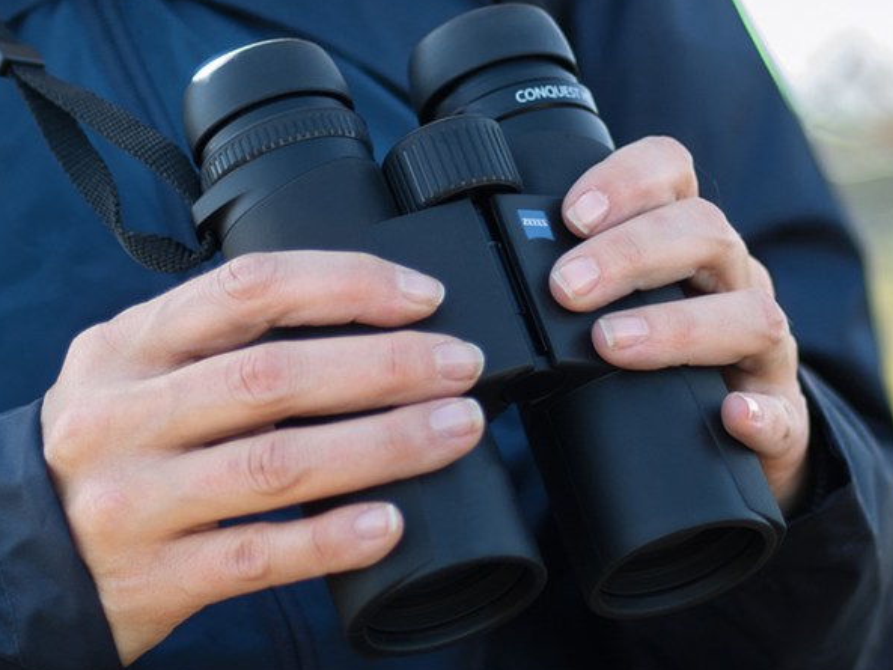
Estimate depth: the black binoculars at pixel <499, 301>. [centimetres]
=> 56.3
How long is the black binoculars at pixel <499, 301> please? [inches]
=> 6.3
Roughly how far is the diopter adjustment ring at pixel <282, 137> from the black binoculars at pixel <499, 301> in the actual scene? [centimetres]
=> 6.5
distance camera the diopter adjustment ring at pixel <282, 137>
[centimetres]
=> 56.8
